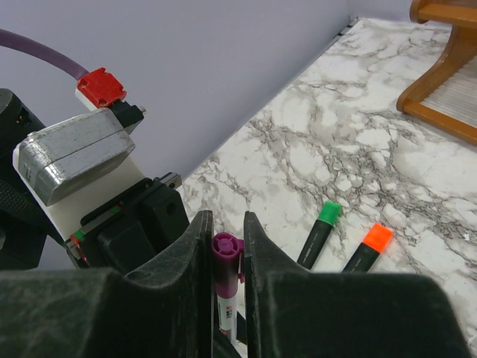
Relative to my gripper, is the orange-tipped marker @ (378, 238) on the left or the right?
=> right
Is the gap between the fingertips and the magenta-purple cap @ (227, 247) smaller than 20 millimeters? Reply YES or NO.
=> NO
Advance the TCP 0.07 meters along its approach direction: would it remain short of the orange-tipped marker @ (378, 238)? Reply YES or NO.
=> YES
